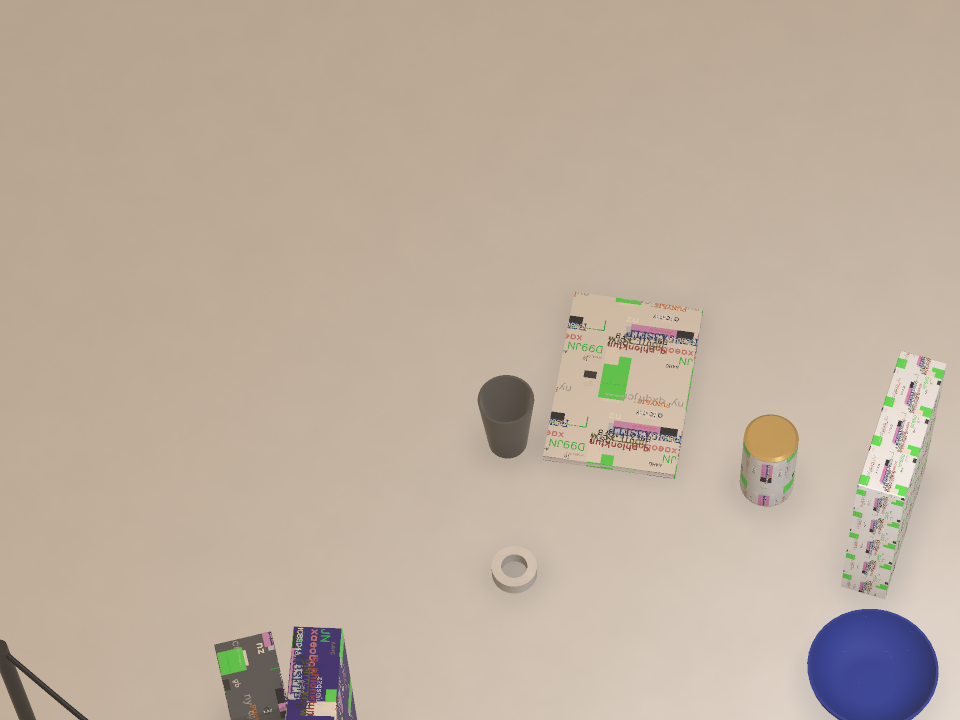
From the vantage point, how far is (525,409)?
146.69 inches

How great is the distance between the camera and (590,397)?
3786 mm

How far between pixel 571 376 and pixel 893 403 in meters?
0.486

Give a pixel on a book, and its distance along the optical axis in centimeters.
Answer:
(623, 385), 379.3 centimeters

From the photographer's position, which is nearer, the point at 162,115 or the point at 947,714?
the point at 947,714

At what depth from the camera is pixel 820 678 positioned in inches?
140.69

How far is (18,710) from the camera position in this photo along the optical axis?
10.952ft

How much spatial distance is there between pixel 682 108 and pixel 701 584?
705 millimetres

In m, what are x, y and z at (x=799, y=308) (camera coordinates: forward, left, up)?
(3.855, -0.409, 0.066)

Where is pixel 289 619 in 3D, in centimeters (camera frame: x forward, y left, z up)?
(365.4, 23.1, -31.5)

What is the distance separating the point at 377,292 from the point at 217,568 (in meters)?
0.437

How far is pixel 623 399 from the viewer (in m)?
3.783

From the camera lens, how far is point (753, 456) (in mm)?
3615

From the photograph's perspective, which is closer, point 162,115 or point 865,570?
point 865,570

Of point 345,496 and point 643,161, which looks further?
point 643,161

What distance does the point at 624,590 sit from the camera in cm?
366.0

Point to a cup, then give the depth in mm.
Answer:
(506, 414), 3758 mm

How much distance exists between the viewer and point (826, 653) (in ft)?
11.775

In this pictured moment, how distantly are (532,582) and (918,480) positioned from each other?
0.482 metres
